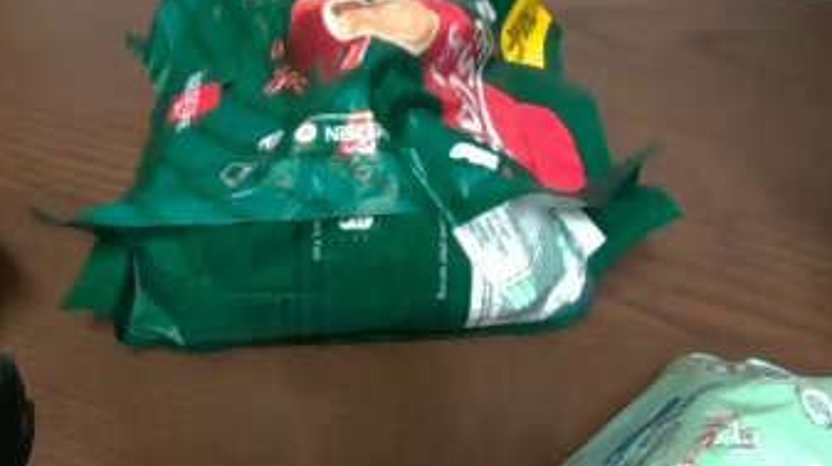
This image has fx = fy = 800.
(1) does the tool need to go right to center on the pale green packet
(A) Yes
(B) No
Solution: A
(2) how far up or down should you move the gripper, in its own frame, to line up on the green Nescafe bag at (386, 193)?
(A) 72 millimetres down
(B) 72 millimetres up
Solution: A
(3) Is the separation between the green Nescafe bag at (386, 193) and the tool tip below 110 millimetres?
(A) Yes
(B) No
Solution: B
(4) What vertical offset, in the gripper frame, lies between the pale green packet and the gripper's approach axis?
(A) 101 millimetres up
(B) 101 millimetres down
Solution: B
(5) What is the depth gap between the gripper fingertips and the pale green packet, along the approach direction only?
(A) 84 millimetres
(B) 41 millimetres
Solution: A
